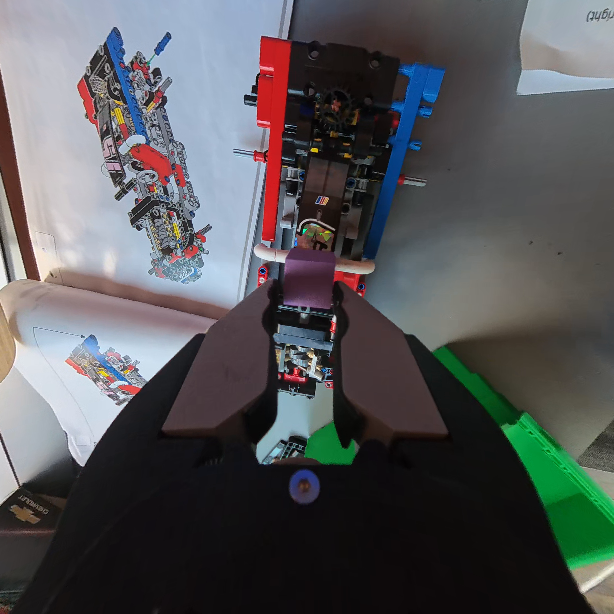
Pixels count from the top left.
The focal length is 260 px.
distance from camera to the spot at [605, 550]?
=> About 26.2 cm.
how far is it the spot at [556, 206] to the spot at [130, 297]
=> About 36.3 cm.
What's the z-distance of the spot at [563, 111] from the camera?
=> About 17.1 cm.
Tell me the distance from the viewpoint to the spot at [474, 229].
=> About 20.4 cm.
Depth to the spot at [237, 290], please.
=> About 23.4 cm.
